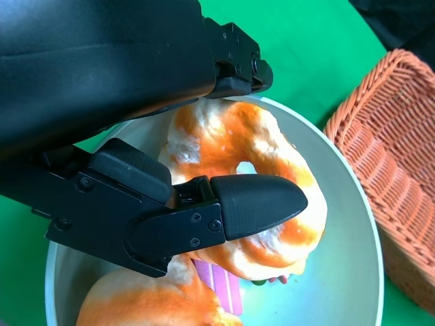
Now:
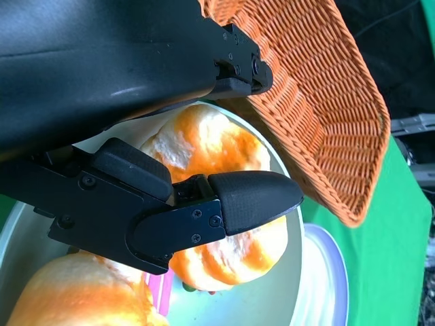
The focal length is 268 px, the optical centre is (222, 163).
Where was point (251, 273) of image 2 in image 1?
moved
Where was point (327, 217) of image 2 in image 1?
out of view
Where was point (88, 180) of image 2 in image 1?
on the gripper
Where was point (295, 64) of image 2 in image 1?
[415, 165]
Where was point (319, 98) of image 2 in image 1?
out of view
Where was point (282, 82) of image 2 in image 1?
[402, 184]
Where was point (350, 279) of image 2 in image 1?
out of view
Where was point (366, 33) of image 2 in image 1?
out of view
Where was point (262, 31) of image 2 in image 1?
[375, 135]
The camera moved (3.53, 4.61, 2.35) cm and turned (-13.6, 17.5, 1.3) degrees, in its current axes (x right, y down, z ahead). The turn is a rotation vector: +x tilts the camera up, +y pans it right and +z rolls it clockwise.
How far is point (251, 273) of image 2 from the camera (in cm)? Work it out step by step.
Match in image 1: it moved, so can't triangulate
Depth by eye ≈ 11.6 cm
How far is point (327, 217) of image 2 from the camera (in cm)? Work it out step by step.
Match in image 1: out of view, so can't triangulate
Depth by eye ≈ 40.0 cm
